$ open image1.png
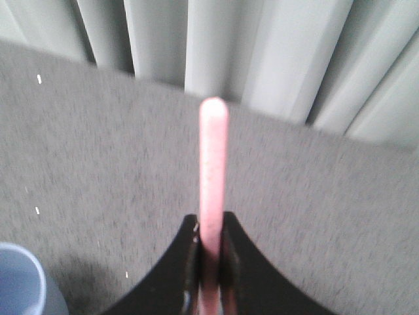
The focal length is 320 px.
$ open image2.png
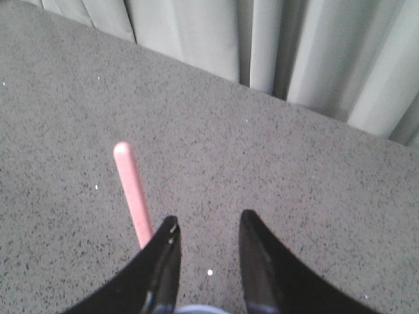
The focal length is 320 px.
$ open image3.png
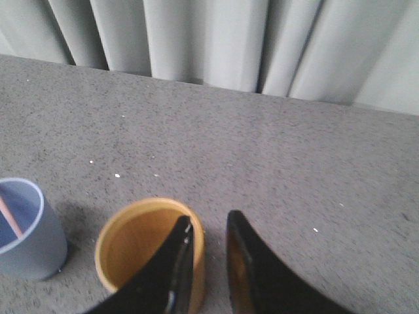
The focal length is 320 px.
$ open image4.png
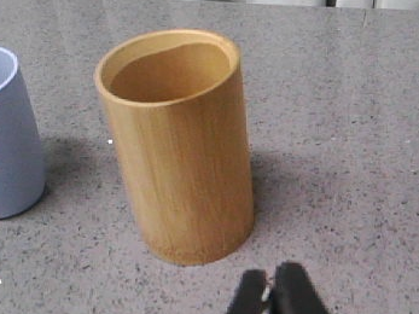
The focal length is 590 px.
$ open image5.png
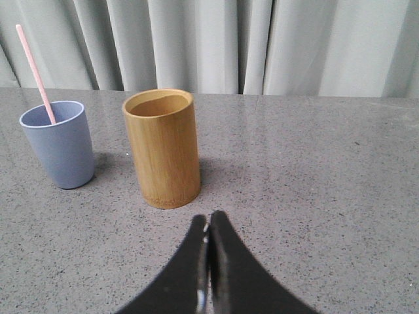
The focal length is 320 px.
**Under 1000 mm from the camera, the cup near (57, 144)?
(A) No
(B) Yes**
(B) Yes

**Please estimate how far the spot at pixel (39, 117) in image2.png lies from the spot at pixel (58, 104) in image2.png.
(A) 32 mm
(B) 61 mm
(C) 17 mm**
(A) 32 mm

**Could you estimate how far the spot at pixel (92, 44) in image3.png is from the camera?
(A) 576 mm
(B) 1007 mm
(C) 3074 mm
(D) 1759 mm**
(A) 576 mm

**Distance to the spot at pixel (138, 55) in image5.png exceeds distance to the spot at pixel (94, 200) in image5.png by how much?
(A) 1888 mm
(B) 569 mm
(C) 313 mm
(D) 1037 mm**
(C) 313 mm

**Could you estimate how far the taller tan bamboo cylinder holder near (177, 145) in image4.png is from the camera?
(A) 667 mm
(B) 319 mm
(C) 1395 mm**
(B) 319 mm

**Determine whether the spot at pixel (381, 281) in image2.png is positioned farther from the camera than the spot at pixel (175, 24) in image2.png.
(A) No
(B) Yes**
(A) No

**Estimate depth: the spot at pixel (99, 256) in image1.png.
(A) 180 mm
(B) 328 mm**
(B) 328 mm

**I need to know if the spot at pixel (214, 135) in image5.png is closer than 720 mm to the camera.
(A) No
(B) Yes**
(B) Yes

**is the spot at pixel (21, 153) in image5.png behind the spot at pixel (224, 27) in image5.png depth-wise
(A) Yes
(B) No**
(B) No

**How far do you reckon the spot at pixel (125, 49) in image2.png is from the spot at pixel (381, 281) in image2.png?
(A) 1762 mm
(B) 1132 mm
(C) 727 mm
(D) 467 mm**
(D) 467 mm

